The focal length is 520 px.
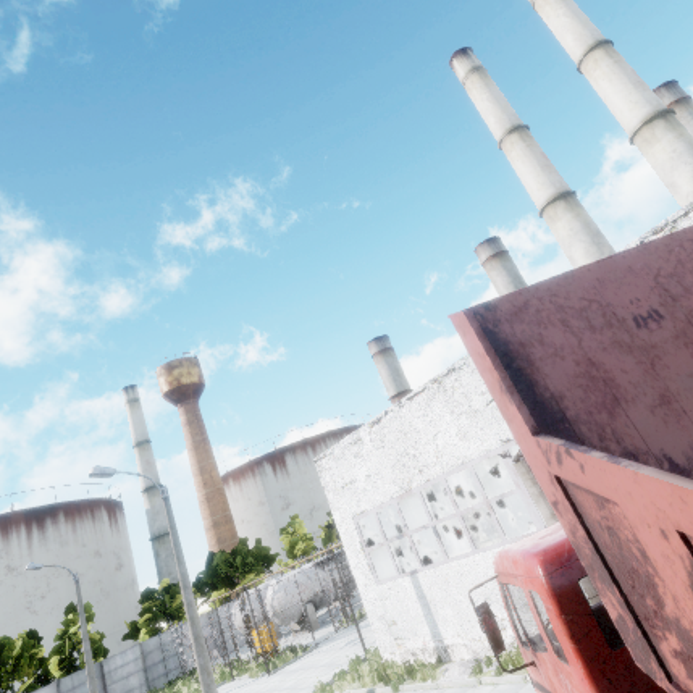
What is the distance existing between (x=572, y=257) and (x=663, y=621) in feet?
107

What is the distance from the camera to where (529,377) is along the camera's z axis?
411cm

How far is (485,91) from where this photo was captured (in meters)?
35.8

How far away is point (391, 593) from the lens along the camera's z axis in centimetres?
1952

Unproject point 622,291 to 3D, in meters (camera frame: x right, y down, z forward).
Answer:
(2.42, -0.49, 4.39)

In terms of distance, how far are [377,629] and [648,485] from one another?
20.4 m

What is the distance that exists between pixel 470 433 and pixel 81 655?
44180 millimetres

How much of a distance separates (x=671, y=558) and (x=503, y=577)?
4.20 metres

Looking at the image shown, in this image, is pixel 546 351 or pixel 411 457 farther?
pixel 411 457

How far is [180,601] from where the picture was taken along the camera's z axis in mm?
48426

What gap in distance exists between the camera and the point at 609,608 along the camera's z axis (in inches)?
135

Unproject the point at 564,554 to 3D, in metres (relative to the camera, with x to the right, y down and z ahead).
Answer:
(2.14, 2.01, 5.17)

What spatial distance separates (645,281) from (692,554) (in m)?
2.76

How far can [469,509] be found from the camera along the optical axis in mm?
16397

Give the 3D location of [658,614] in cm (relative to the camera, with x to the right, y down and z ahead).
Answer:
(173, 147, 294)

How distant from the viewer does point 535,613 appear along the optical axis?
5508 mm

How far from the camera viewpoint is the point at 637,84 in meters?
28.2

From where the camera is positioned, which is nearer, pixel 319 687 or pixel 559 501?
pixel 559 501

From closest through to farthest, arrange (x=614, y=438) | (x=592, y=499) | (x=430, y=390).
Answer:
(x=592, y=499)
(x=614, y=438)
(x=430, y=390)

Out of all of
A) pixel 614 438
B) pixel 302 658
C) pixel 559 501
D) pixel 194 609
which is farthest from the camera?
pixel 302 658

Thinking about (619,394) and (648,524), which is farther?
(619,394)

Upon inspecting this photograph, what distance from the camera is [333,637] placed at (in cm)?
3228

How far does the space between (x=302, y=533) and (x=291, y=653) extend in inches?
1093
